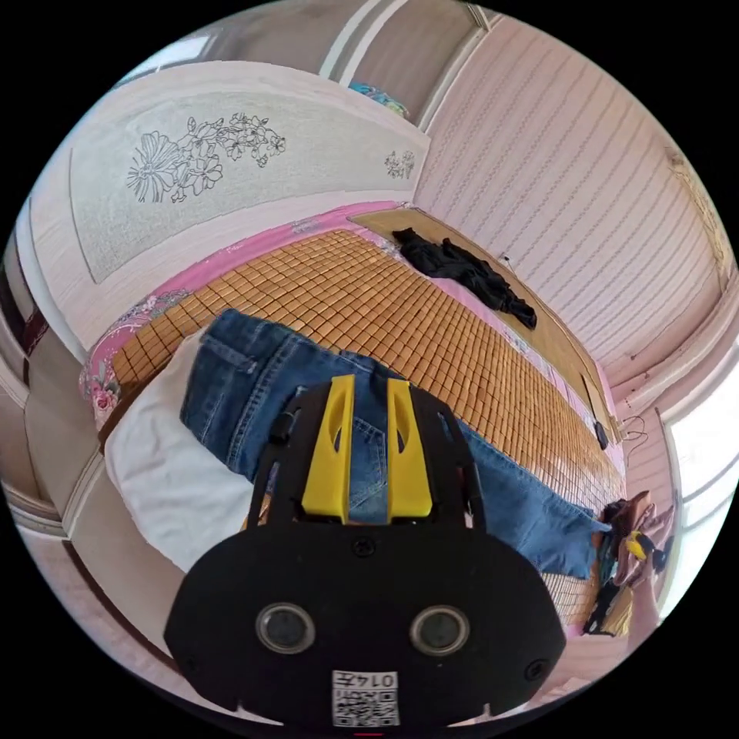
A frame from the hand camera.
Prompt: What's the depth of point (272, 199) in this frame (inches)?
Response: 18.4 inches

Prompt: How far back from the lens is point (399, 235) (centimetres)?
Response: 80.9 centimetres

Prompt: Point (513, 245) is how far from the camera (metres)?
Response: 1.195 metres

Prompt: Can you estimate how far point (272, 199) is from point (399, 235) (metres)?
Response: 0.536 metres

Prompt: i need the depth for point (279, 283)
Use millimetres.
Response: 459 millimetres

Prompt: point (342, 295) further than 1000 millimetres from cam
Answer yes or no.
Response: no

